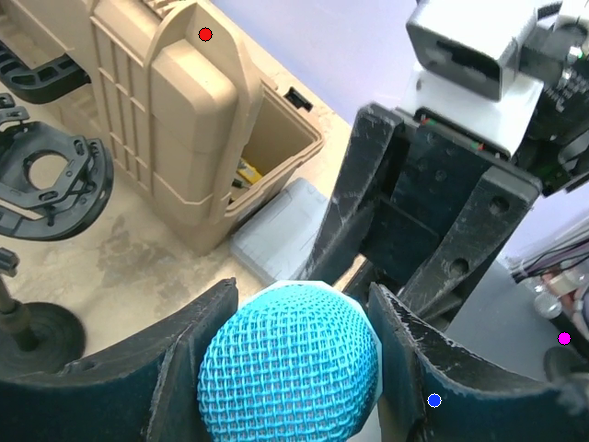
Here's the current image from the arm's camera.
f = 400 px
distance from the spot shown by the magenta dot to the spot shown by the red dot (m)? 0.968
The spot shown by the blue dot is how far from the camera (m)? 0.059
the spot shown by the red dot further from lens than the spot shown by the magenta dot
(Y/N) N
